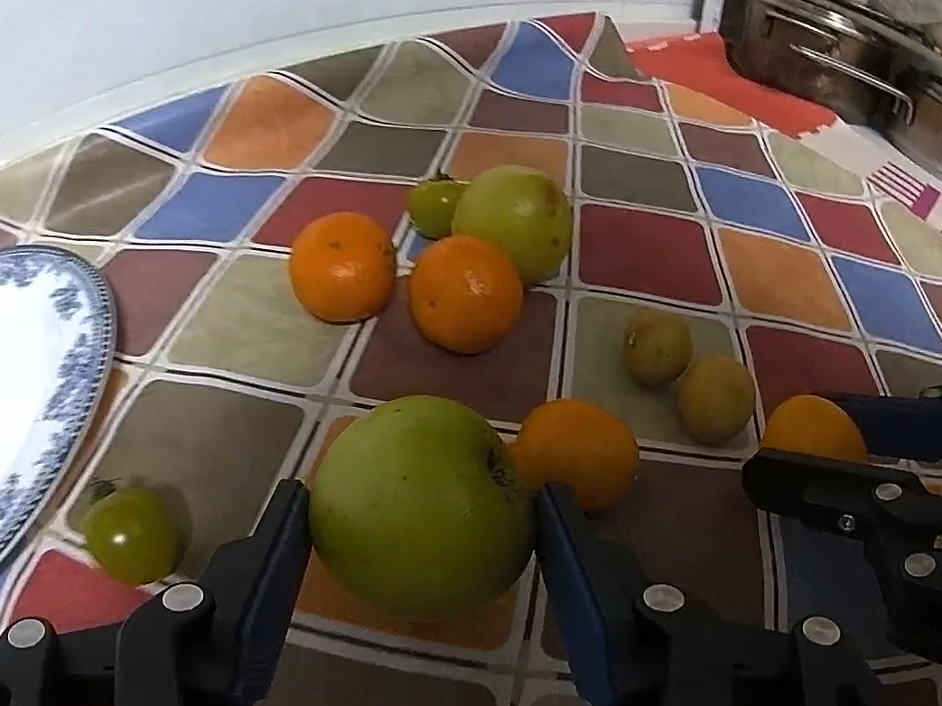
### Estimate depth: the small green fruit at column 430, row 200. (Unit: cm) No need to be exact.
24cm.

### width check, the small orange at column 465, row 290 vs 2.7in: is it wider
Nope

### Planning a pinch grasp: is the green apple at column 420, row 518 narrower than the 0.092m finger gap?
Yep

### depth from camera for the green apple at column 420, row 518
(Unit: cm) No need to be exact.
The depth is 9cm.

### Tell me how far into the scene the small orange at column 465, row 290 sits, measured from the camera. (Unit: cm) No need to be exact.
Close to 18cm.

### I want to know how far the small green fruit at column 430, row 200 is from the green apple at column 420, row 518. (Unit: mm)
Straight line: 171mm.

